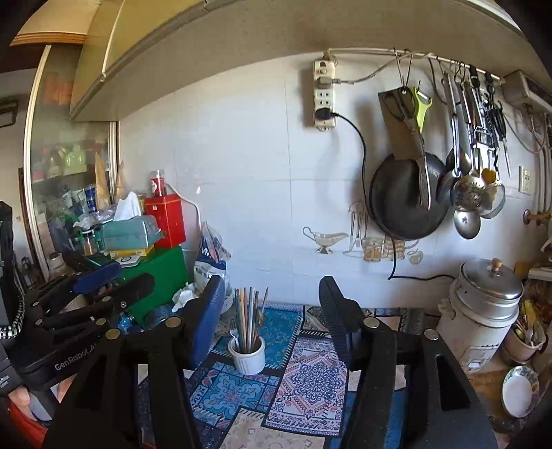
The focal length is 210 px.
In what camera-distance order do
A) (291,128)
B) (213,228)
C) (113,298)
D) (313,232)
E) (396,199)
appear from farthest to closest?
(213,228) → (313,232) → (291,128) → (396,199) → (113,298)

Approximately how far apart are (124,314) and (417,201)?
890mm

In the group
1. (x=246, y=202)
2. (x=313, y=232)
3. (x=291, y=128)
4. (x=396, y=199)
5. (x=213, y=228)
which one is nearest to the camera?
(x=396, y=199)

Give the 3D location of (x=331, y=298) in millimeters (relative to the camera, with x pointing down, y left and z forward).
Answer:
(33, -29, 94)

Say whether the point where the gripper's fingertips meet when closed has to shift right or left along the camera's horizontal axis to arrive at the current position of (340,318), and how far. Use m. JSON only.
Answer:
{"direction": "right", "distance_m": 0.028}

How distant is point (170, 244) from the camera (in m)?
0.713

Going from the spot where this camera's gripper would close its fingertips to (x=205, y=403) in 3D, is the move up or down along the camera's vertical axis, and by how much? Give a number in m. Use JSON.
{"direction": "down", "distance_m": 0.384}

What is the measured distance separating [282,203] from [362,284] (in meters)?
0.344

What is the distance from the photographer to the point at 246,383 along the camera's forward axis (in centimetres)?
43.5

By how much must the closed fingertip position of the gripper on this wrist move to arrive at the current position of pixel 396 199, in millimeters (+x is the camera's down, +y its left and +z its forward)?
(-103, -290, 296)

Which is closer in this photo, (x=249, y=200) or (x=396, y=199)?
(x=396, y=199)

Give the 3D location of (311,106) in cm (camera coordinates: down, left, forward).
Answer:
(-33.0, -11.3, 50.3)

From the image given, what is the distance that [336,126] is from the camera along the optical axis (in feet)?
1.630

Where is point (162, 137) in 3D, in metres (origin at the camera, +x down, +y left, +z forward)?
(-0.357, 0.424, 0.708)

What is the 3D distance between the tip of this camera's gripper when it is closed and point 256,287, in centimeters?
62.5

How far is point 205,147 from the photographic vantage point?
65.3 cm

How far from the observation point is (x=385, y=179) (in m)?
0.431

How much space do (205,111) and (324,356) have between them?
0.848m

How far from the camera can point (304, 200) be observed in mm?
587

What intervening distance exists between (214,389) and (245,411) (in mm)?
102

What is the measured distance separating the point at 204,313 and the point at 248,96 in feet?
2.100

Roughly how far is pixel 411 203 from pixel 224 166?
547 mm

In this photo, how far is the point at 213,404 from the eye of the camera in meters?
0.363

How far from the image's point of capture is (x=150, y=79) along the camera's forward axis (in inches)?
18.85

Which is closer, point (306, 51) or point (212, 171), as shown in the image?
point (306, 51)

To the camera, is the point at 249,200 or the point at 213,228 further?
the point at 213,228

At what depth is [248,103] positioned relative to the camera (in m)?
0.560
